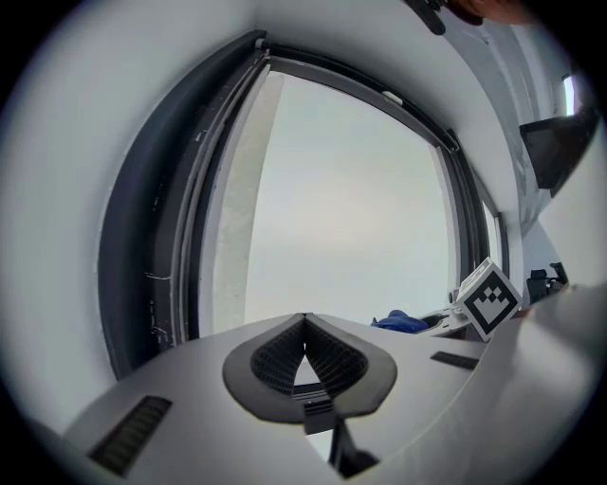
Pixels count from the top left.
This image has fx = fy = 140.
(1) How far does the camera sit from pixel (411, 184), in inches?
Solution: Around 14.5 in
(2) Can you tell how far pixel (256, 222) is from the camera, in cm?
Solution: Around 23.2 cm
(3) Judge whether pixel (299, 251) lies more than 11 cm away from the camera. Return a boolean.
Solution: True
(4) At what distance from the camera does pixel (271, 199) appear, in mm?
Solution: Around 244 mm
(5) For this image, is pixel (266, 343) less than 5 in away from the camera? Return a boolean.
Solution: True
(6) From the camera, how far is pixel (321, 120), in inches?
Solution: Around 11.8 in
